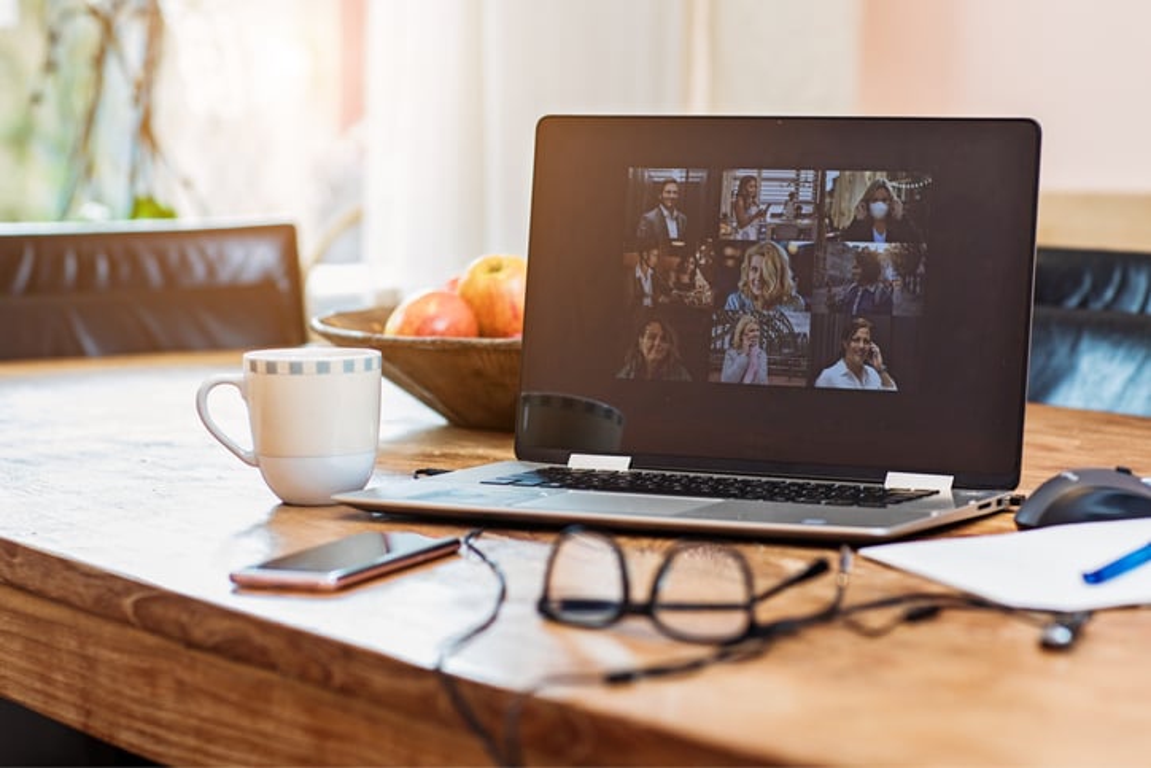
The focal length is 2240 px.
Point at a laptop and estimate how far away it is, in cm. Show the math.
Location: (765, 331)
Edge pixels: (336, 498), (1032, 259)
Apparent size = √((1032 - 336)² + (498 - 259)²) = 736 px
Real size ≈ 47.4 cm
Distance = focal length · real size / apparent size = 2240 · 47.4 / 736 = 144.3 cm
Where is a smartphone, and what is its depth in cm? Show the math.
Location: (345, 562)
Edge pixels: (232, 581), (458, 541)
Apparent size = √((458 - 232)² + (581 - 541)²) = 230 px
Real size ≈ 12.7 cm
Distance = focal length · real size / apparent size = 2240 · 12.7 / 230 = 123.7 cm
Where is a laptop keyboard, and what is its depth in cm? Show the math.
Location: (711, 485)
Edge pixels: (485, 482), (937, 492)
Apparent size = √((937 - 485)² + (492 - 482)²) = 452 px
Real size ≈ 28.6 cm
Distance = focal length · real size / apparent size = 2240 · 28.6 / 452 = 141.7 cm
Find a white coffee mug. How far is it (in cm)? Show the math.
Location: (306, 418)
Edge pixels: (210, 377), (374, 450)
Apparent size = √((374 - 210)² + (450 - 377)²) = 180 px
Real size ≈ 11.4 cm
Distance = focal length · real size / apparent size = 2240 · 11.4 / 180 = 141.9 cm
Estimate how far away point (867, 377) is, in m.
1.435
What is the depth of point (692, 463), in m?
1.470
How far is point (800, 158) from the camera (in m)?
1.458
